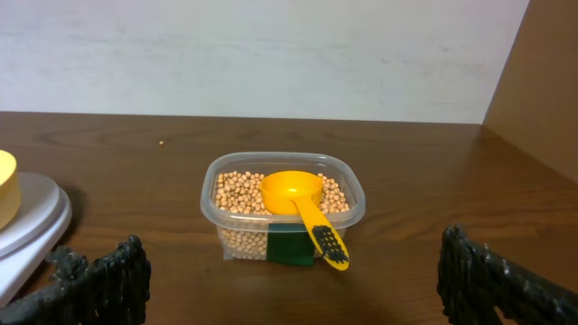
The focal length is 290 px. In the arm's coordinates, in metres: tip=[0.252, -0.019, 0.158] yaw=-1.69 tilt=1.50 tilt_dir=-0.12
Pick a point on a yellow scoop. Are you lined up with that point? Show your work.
Yellow scoop: pixel (292, 186)
Going straight down, the gripper lands: below the image
Gap right in the image ≈ 0.011 m
Gap up in the image ≈ 0.195 m
Image right, in the arm's axes = (cos(yaw), sin(yaw)) = (cos(-1.69), sin(-1.69)) = (-0.119, -0.993)
Image up, in the arm's axes = (-sin(yaw), cos(yaw)) = (0.993, -0.119)
Move = gap right * image right + gap up * image up = 0.011 * (-0.119, -0.993) + 0.195 * (0.993, -0.119) = (0.192, -0.034) m
Target = tip + move = (0.252, -0.019) + (0.192, -0.034) = (0.444, -0.053) m
Length of the move = sqrt(0.192^2 + (-0.034)^2) = 0.195 m
Lined up (within 0.02 m)? 0.195 >= 0.02, so no
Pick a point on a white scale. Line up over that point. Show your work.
White scale: pixel (32, 231)
Going straight down, the gripper lands: below the image
Gap right in the image ≈ -0.231 m
Gap up in the image ≈ 0.138 m
Image right, in the arm's axes = (cos(yaw), sin(yaw)) = (cos(-1.69), sin(-1.69)) = (-0.119, -0.993)
Image up, in the arm's axes = (-sin(yaw), cos(yaw)) = (0.993, -0.119)
Move = gap right * image right + gap up * image up = -0.231 * (-0.119, -0.993) + 0.138 * (0.993, -0.119) = (0.165, 0.213) m
Target = tip + move = (0.252, -0.019) + (0.165, 0.213) = (0.417, 0.194) m
Length of the move = sqrt(0.165^2 + 0.213^2) = 0.269 m
Lined up before moving (within 0.02 m)? 0.269 >= 0.02, so no
